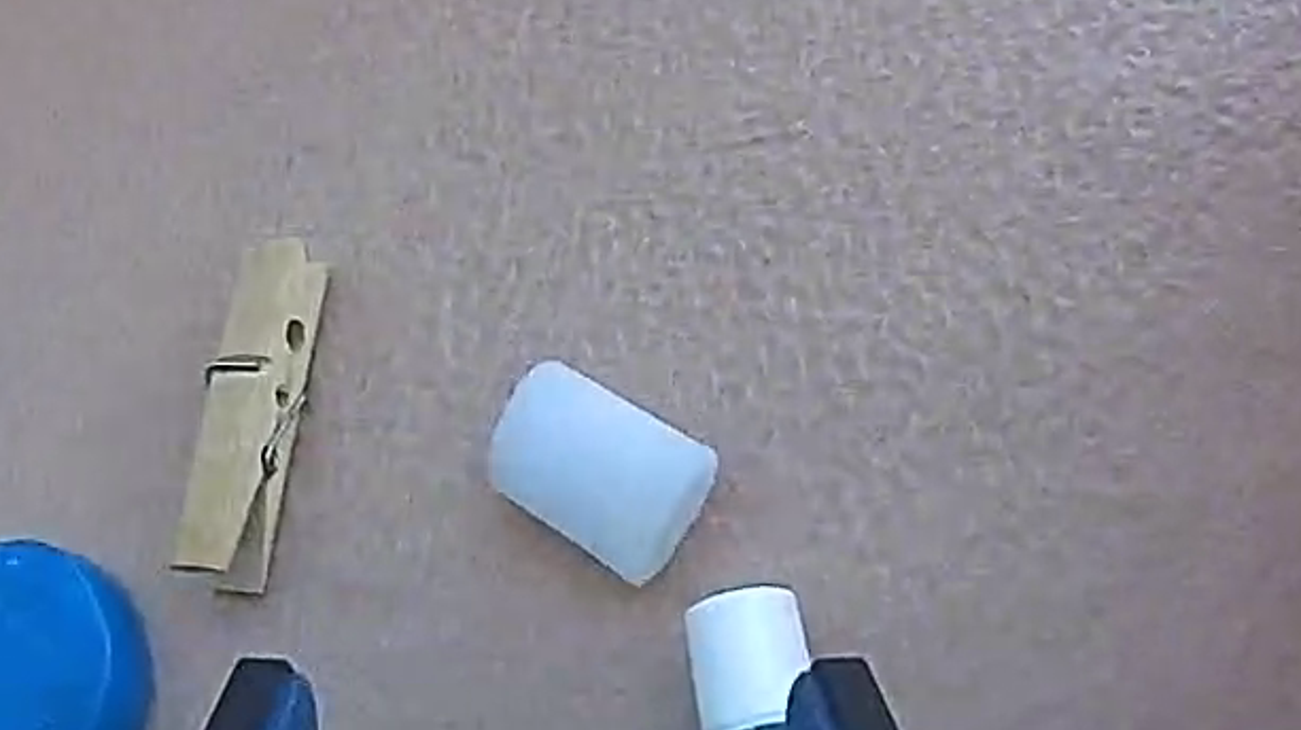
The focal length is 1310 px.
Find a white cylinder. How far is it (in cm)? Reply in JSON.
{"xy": [616, 478], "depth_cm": 18.2}
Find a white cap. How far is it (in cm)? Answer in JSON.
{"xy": [746, 641], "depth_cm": 16.3}
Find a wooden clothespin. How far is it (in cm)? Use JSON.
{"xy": [238, 478], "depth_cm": 20.7}
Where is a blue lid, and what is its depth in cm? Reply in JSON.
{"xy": [26, 661], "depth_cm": 20.1}
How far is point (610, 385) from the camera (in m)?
0.201
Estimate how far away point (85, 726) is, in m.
0.193
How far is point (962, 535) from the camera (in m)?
0.173
